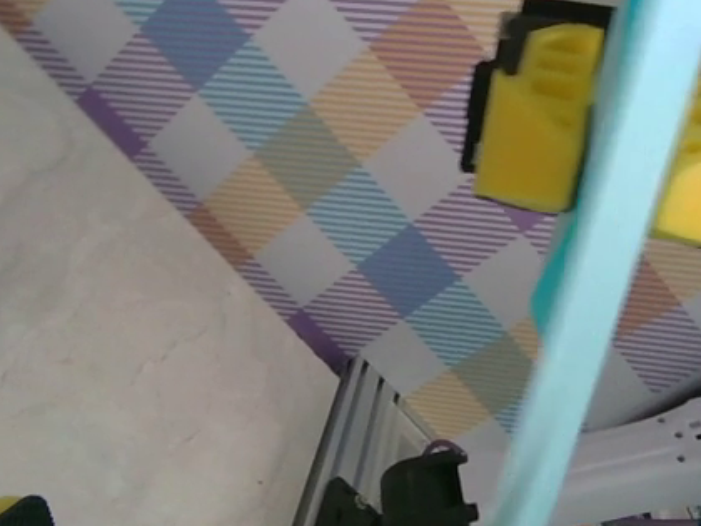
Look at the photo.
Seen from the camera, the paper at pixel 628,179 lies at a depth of 0.117m.
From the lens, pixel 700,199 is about 0.150m away.
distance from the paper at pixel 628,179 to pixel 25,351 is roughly 0.435m
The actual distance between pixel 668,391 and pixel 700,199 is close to 0.698m.
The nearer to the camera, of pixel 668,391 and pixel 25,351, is pixel 25,351.
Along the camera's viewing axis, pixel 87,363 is 0.484m out.
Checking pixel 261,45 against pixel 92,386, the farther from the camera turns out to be pixel 261,45.
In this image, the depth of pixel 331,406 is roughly 0.701m.
